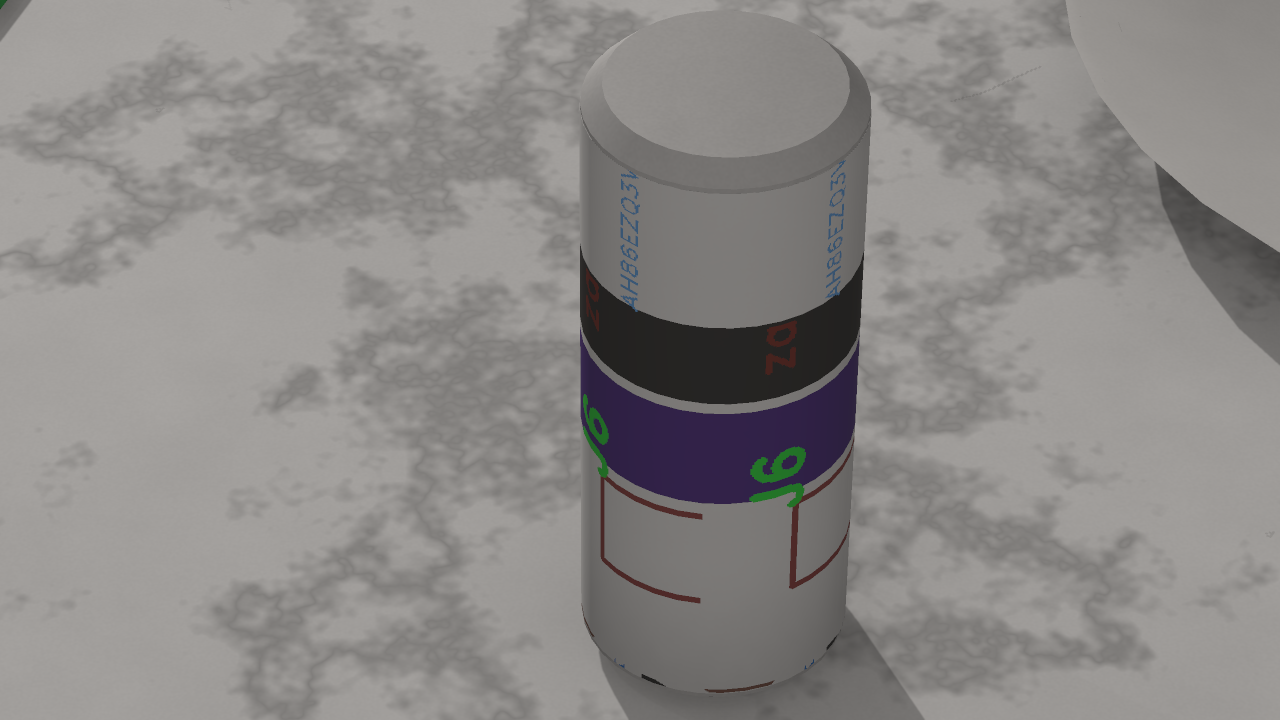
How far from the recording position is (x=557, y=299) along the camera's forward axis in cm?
91.7

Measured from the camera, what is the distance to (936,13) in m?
1.00

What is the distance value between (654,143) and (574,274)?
0.19 metres

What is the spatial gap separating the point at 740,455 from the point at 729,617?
0.04m

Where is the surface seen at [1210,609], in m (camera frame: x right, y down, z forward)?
(0.116, 0.051, 0.842)

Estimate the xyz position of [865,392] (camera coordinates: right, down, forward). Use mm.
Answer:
(48, 7, 893)

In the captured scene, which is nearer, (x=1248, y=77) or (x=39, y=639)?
(x=39, y=639)

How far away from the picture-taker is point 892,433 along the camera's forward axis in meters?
0.88

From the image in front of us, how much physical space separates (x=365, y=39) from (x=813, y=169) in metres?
0.27

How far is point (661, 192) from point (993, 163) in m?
0.23

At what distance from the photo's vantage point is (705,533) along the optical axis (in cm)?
78.8

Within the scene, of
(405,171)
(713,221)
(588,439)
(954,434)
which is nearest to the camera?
(713,221)

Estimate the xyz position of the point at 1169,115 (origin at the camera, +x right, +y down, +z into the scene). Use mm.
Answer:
(120, -55, 943)

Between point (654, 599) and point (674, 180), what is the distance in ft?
0.34

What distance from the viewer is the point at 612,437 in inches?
30.92

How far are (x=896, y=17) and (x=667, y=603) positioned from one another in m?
0.24

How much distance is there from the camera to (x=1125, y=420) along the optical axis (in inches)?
34.91

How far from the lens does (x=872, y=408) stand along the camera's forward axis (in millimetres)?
889

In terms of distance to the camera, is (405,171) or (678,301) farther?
(405,171)

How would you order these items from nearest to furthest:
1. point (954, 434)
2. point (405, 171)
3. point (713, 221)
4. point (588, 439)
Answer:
point (713, 221) → point (588, 439) → point (954, 434) → point (405, 171)

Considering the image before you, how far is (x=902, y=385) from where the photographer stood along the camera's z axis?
89.5 centimetres

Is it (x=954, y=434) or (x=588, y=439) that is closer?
(x=588, y=439)

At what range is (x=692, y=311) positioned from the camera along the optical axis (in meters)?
0.75
